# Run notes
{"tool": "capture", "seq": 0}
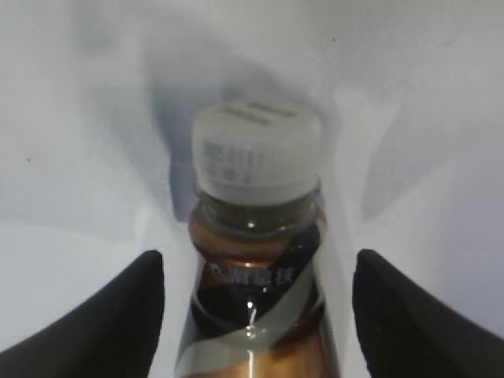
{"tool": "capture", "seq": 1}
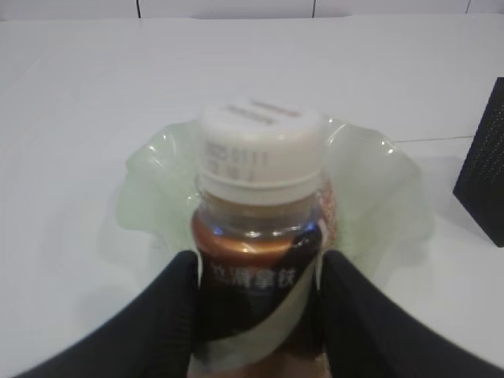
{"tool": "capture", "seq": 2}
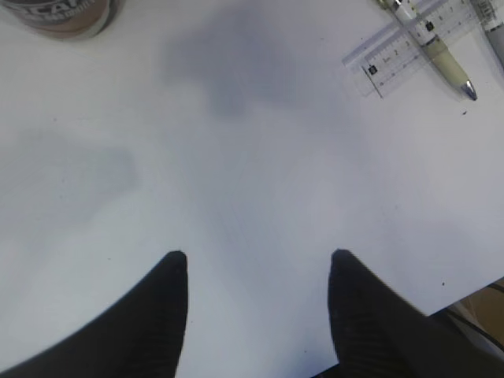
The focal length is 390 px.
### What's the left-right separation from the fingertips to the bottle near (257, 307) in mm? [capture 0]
left: 1 millimeter

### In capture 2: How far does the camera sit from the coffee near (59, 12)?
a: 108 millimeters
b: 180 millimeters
b

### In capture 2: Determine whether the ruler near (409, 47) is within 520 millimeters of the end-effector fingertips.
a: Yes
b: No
a

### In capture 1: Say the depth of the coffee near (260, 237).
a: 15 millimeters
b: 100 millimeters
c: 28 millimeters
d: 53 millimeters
b

